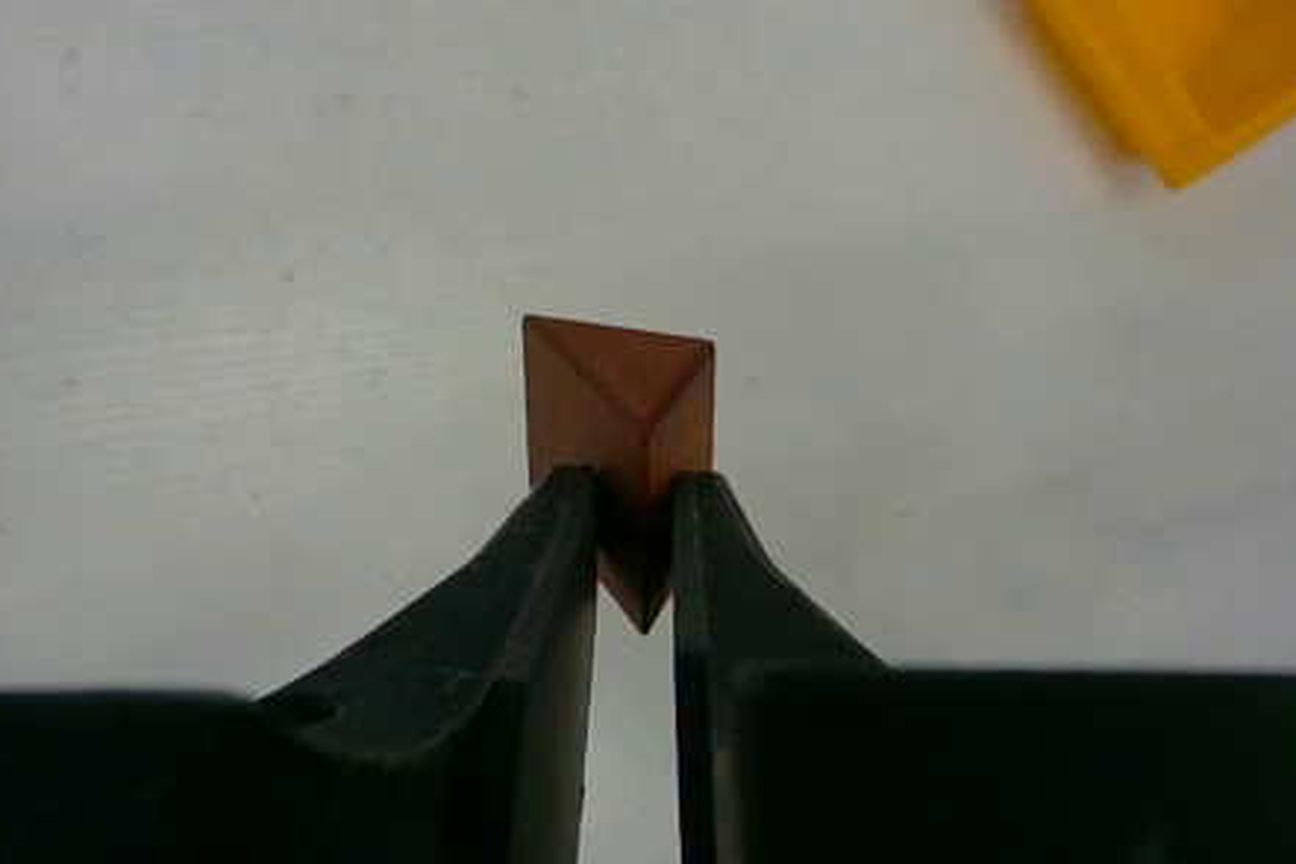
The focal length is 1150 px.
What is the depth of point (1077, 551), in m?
0.505
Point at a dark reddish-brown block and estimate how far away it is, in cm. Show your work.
Pixel: (621, 398)
Edge pixels: (618, 330), (618, 600)
Span in pixels = 600 − 330 = 270 px
Real span ≈ 3.6 cm
Distance from the camera = focal length × real span ÷ span in pixels = 1150 × 3.6 ÷ 270 = 15.3 cm
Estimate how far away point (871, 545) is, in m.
0.447
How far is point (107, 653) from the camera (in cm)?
29.7
